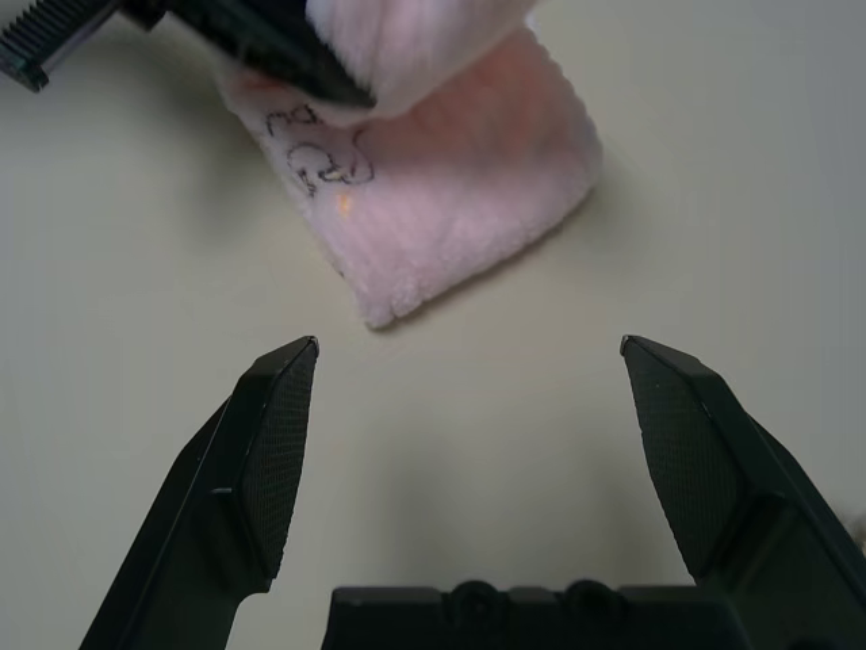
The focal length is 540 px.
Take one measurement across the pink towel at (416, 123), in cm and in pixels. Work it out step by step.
Physical span ~ 13.0 cm
Edge pixels: (297, 200), (540, 45)
Span in the image = sqrt((540 - 297)**2 + (200 - 45)**2) = 288 px
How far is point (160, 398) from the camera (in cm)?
21.9
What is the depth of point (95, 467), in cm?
20.8
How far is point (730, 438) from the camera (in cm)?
8.4
